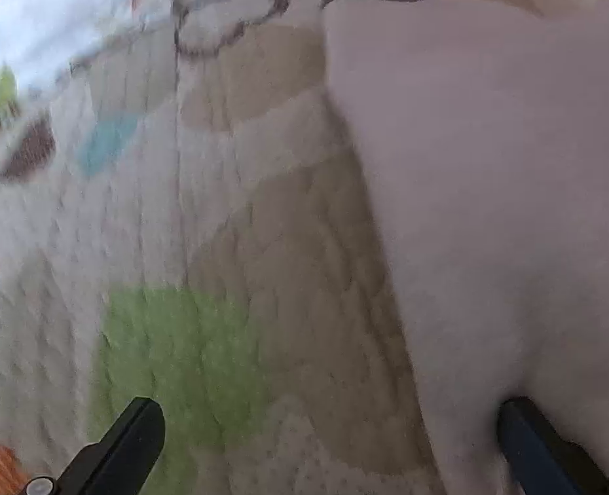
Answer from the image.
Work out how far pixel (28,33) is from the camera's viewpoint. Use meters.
~0.273m
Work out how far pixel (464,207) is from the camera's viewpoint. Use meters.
~0.126m
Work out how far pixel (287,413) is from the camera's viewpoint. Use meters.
~0.122m
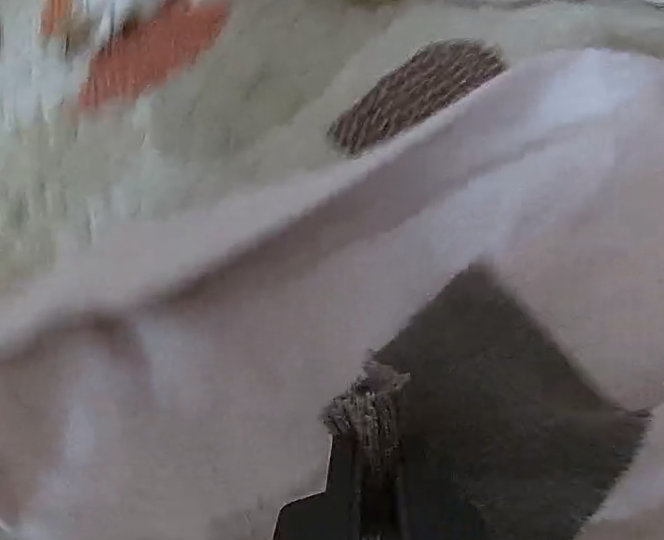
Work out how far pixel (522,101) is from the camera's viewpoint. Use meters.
~0.192m
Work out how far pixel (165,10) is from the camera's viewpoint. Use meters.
~0.285m
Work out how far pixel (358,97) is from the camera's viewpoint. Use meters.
~0.216m
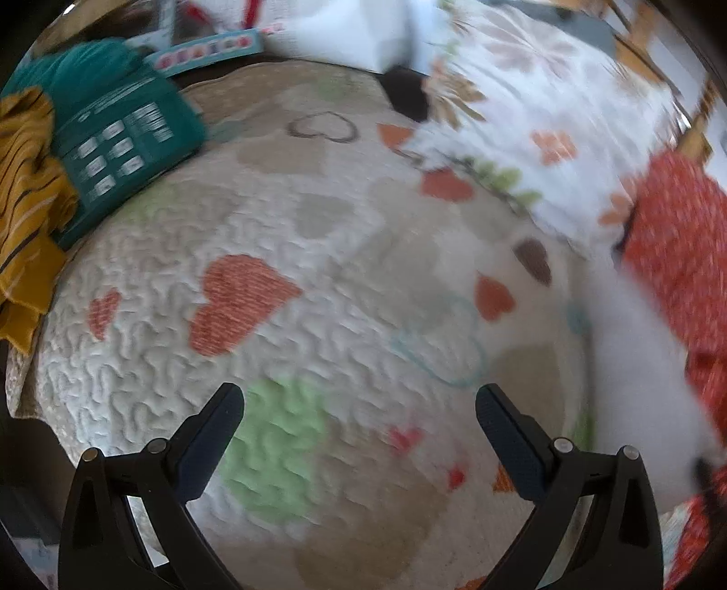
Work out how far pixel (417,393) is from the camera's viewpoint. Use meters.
~0.204m
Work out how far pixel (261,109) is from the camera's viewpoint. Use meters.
~0.354m
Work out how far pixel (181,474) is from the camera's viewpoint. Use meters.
~0.054m
